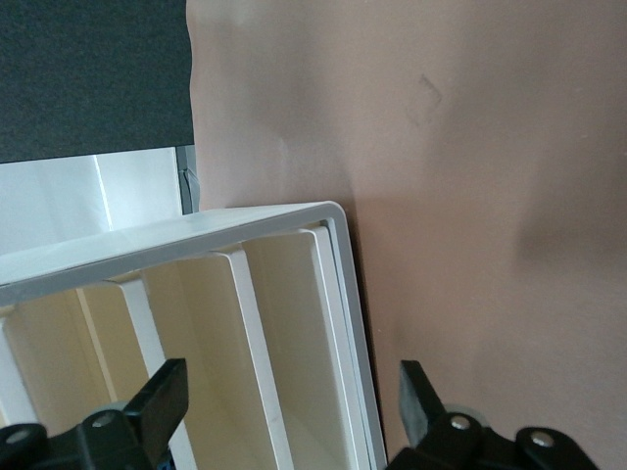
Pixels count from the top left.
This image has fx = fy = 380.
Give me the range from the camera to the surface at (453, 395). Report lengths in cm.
24.2

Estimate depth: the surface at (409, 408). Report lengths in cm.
13.1

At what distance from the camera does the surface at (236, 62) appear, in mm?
428

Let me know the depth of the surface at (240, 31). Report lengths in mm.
403

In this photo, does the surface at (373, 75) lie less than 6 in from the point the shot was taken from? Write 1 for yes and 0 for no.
0

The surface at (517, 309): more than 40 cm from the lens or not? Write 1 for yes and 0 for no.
0

